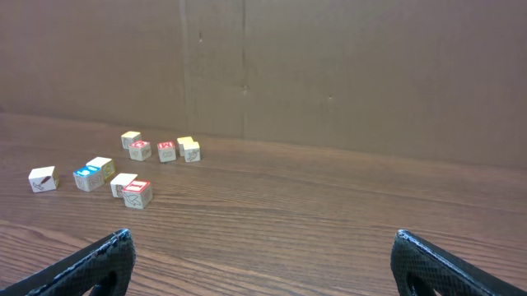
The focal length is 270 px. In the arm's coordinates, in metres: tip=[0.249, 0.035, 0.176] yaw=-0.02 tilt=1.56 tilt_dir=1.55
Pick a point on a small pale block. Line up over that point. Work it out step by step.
Small pale block: pixel (137, 196)
Spot straight below the gripper: below the picture
Error right in the picture: about -0.178 m
Error up in the picture: about 0.252 m
Picture right, in the arm's axes = (cos(yaw), sin(yaw)) = (cos(-0.02), sin(-0.02)) = (1.000, -0.020)
Picture up, in the arm's axes = (-sin(yaw), cos(yaw)) = (0.020, 1.000)
Move = error right * picture right + error up * picture up = -0.178 * (1.000, -0.020) + 0.252 * (0.020, 1.000) = (-0.173, 0.256) m
Target = tip + move = (0.249, 0.035) + (-0.173, 0.256) = (0.076, 0.291) m
Distance to move = sqrt((-0.173)^2 + 0.256^2) = 0.309 m
Already lined up (within 0.02 m)? 0.309 >= 0.02, so no
